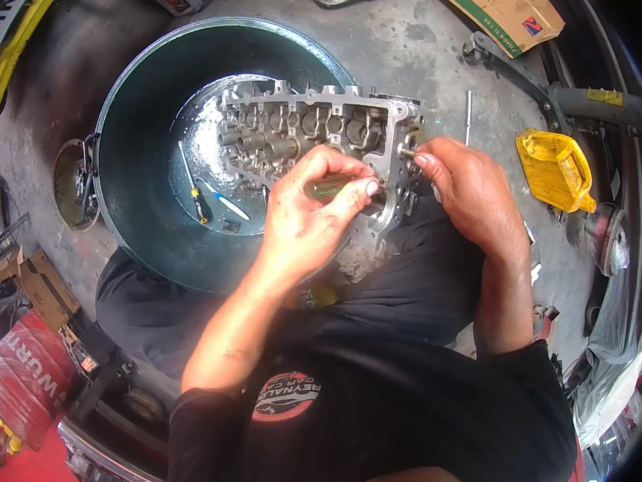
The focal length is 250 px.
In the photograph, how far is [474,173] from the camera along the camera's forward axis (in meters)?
0.183

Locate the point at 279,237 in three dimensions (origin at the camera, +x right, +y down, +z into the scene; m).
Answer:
(-0.034, -0.003, 0.203)

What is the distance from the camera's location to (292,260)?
0.682ft

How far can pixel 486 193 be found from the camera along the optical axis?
18.1 cm

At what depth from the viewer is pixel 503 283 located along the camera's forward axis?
20.3 centimetres

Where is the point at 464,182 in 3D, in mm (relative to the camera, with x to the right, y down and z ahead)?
(126, -51, 188)

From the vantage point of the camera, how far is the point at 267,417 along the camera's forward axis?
0.189 metres

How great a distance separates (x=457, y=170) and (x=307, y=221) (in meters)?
0.142

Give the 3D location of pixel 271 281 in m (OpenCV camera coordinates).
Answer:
(-0.043, 0.035, 0.214)

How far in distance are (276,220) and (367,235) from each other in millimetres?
136

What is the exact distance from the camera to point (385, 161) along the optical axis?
24.8cm

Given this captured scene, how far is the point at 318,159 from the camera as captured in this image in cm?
19.5

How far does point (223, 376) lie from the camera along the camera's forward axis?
0.247 meters

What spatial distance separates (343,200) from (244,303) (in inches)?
5.23

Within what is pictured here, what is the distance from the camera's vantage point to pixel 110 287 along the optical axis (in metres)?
0.314
